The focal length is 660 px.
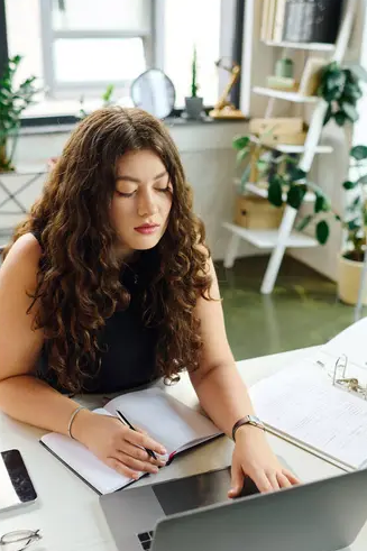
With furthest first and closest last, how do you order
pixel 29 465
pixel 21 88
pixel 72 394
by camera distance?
pixel 21 88
pixel 72 394
pixel 29 465

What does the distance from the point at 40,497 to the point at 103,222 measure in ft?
1.62

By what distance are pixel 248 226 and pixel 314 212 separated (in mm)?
469

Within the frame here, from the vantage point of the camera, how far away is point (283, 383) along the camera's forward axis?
1382 mm

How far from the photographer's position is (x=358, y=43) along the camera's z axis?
3526 mm

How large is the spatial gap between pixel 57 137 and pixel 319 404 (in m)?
2.67

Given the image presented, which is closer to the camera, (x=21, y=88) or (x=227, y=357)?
(x=227, y=357)

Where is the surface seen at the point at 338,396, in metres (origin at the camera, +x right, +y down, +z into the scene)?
(0.31, 0.25, 1.33)

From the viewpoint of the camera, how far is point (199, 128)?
12.9ft

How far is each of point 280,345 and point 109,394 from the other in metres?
1.89

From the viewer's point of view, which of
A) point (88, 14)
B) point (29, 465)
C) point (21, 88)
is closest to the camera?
point (29, 465)

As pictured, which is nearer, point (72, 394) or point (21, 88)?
point (72, 394)

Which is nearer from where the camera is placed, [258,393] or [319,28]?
[258,393]

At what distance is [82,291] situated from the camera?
1261 millimetres

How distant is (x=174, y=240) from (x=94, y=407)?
0.37m

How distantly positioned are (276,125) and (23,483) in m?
3.00

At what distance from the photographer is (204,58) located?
4.15 metres

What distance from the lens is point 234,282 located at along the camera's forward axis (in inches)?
155

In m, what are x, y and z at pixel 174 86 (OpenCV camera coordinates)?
(-0.05, -1.05, 3.68)

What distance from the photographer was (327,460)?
1.14 metres

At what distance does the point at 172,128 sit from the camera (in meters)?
3.84

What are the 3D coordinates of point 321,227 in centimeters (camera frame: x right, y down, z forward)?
(75, -26, 359)

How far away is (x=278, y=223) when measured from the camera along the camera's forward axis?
4.07m
